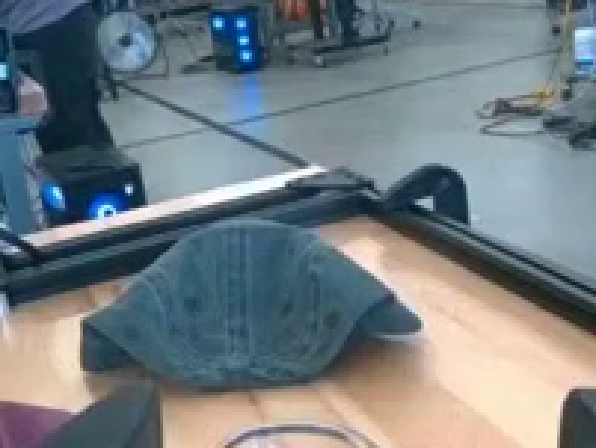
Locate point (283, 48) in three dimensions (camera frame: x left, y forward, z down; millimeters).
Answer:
(85, 5444, -965)

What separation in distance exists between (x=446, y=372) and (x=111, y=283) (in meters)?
0.317

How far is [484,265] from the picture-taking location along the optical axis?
0.656 m

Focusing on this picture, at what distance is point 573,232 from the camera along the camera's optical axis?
330.1 cm

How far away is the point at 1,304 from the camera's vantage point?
717mm

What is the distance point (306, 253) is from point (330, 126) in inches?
159.43

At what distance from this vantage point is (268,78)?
16.977 feet

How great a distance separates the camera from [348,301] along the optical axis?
56.3 cm

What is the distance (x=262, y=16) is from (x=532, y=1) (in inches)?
59.86

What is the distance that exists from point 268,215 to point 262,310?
0.244 metres

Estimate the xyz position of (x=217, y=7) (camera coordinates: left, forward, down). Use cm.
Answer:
(42.6, 517.7, -113.7)

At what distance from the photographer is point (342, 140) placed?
4332 mm

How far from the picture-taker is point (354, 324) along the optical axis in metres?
0.562

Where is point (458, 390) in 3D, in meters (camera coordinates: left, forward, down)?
(-0.085, 0.510, 0.089)

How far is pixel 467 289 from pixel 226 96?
441.4 cm

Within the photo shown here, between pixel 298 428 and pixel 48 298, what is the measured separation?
0.312 meters

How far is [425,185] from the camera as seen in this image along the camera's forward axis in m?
0.791

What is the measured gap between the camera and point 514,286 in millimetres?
625
